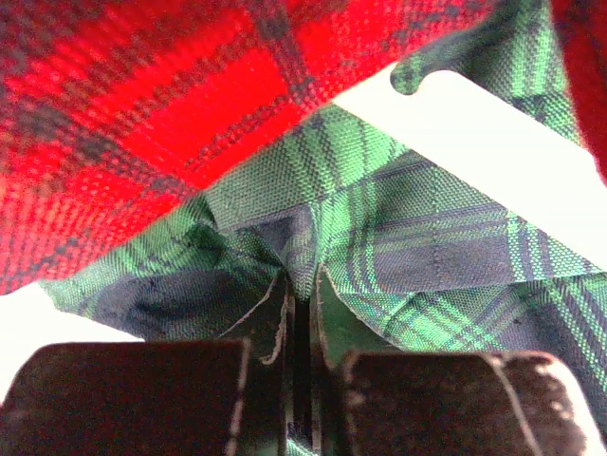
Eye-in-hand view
- I want to know how far pixel [193, 259] is from the camera. Report lengths in inches.
- 5.3 inches from the camera.
- What is the depth value of pixel [359, 295]? Report lengths in inches.
- It's roughly 5.4 inches from the lens.
- If you measured from the camera, would pixel [92, 440] or pixel [310, 194] be closer?
- Pixel [92, 440], by the look of it.
